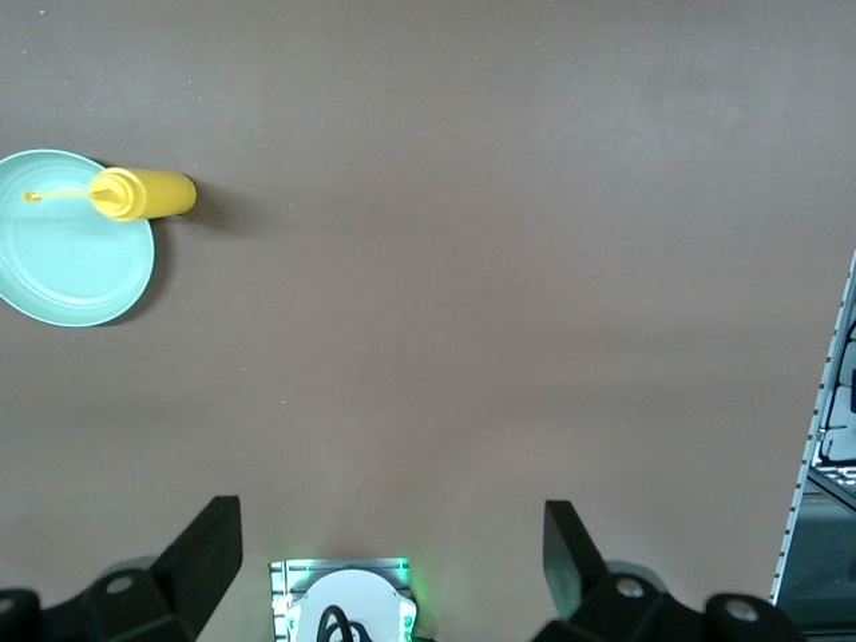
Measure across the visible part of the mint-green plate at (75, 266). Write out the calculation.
True span: about 19.3 cm
Edge pixels: (76, 155), (76, 325)
Span in pixels = 325 - 155 = 170 px
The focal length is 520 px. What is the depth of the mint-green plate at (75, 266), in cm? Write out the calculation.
Distance from the camera = focal length * true span / span in pixels = 520 * 19.3 / 170 = 59.0 cm
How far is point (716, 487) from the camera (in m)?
0.748
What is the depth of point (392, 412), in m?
0.682
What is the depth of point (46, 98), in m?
0.562
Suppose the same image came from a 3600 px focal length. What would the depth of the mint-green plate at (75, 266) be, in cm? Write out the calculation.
Distance from the camera = focal length * true span / span in pixels = 3600 * 19.3 / 170 = 408.7 cm
